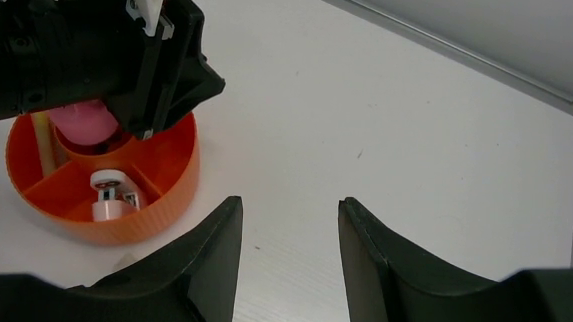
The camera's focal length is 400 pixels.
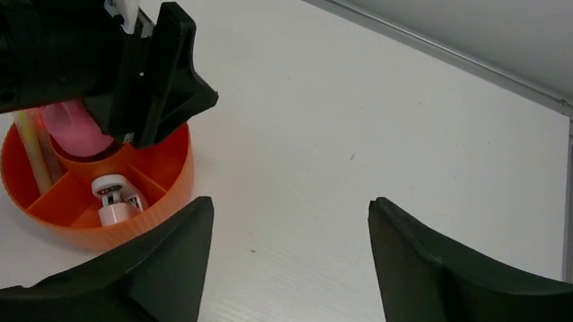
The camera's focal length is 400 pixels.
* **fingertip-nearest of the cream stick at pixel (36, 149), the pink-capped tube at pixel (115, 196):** the pink-capped tube
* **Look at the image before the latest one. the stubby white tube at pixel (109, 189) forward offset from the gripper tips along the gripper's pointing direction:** 10.1 centimetres
